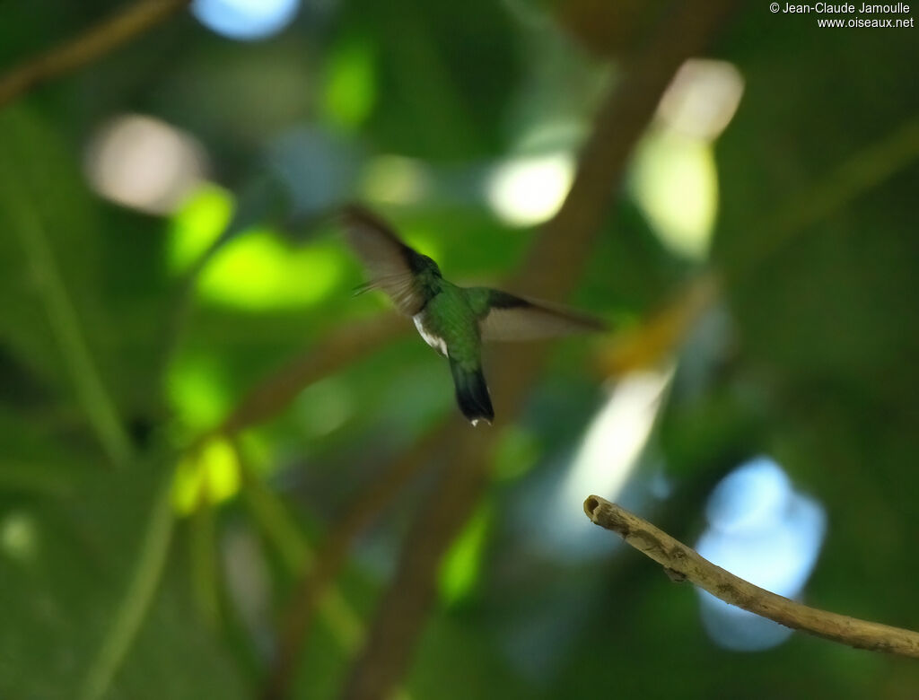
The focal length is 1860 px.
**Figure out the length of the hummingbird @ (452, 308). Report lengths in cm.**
10.5 cm

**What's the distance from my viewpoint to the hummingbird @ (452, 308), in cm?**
70.6 cm

